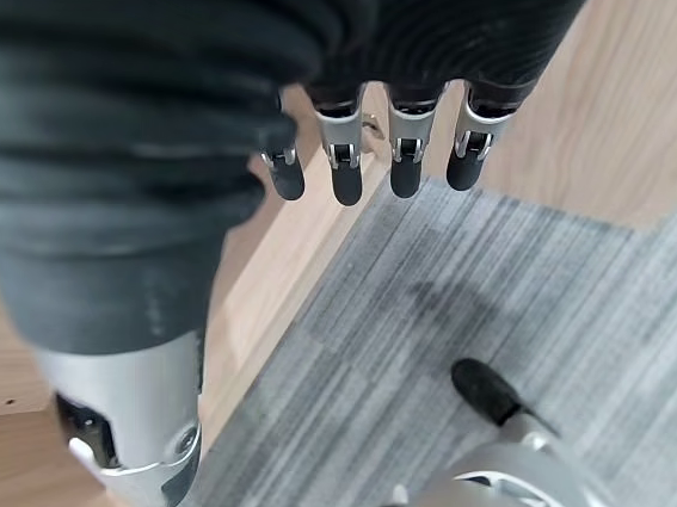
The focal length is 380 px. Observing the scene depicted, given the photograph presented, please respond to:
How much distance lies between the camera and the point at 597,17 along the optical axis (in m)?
0.262

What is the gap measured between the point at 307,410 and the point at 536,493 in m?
0.495

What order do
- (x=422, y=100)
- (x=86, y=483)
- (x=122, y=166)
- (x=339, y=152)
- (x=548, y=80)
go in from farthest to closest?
1. (x=86, y=483)
2. (x=548, y=80)
3. (x=339, y=152)
4. (x=422, y=100)
5. (x=122, y=166)

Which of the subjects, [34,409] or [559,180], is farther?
[34,409]

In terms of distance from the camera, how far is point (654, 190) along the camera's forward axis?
40.5 centimetres

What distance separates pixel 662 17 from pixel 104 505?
0.915 metres

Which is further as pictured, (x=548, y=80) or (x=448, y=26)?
(x=548, y=80)

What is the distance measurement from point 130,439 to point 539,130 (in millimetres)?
439

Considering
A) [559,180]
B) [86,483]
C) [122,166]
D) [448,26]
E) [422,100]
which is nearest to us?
[122,166]

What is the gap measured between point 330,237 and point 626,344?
0.460 meters

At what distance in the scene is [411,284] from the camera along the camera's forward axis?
2.081ft

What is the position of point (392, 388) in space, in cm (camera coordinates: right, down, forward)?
(8.8, 22.2, 60.5)

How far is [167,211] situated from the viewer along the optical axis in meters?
0.049

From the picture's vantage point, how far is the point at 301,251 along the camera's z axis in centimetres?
63.5

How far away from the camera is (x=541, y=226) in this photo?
0.589m

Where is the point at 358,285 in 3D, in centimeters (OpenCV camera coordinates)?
(3.5, 5.8, 66.3)

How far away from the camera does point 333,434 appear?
61.7 cm

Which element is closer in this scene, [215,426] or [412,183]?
[412,183]

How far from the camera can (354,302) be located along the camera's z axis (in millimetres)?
658

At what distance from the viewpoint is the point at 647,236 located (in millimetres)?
544

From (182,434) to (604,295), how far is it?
2.045 feet

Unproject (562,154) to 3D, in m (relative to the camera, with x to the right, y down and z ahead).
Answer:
(0.242, -0.106, 0.417)

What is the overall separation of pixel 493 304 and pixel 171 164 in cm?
60.6
